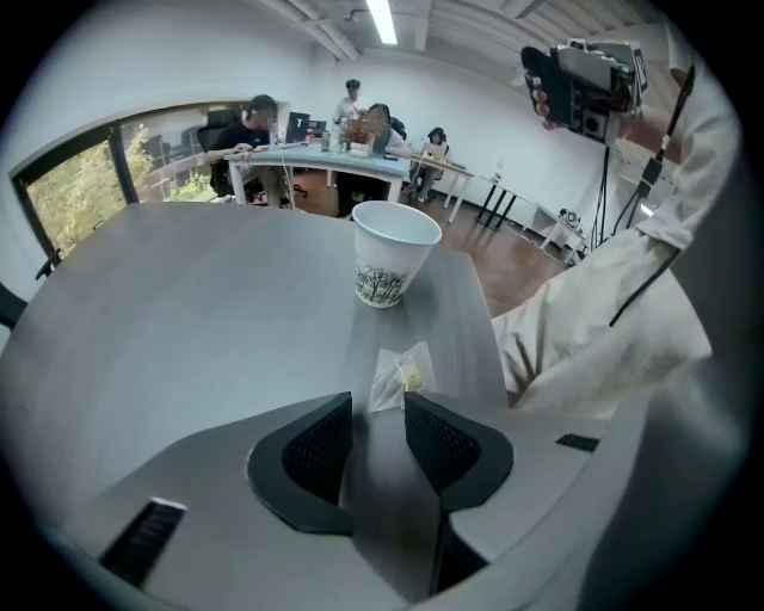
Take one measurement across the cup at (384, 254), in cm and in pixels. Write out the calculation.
Physical span ≈ 6.1 cm
Edge pixels: (355, 256), (431, 251)
Span in the image = √((431 − 355)² + (256 − 251)²) = 76 px
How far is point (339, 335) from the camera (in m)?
0.149
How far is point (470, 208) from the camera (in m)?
3.258
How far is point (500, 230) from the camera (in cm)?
280.1
